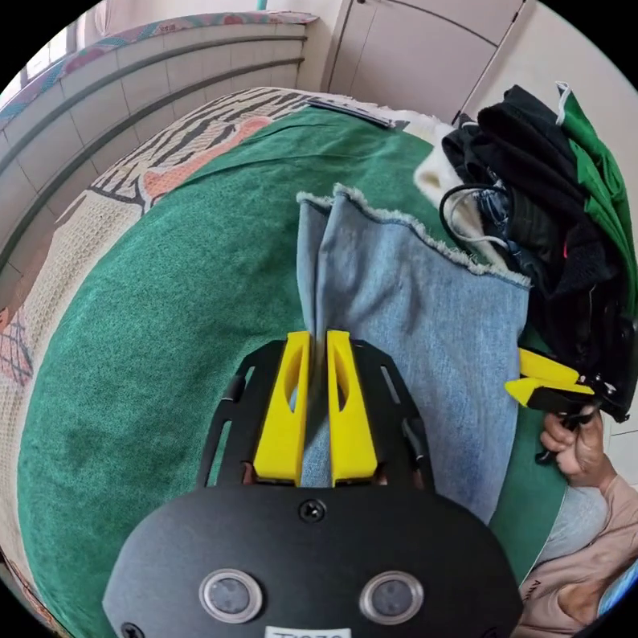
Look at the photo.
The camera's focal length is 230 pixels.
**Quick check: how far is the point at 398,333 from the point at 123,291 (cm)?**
roughly 27.7 centimeters

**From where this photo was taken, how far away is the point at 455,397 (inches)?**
8.0 inches, roughly.

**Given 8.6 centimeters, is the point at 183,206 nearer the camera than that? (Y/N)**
N

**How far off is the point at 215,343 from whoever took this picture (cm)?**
Roughly 18.0 centimeters from the viewpoint.

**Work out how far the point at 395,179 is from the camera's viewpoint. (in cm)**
Its depth is about 31.1 centimeters.

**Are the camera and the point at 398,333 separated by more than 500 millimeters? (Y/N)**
N

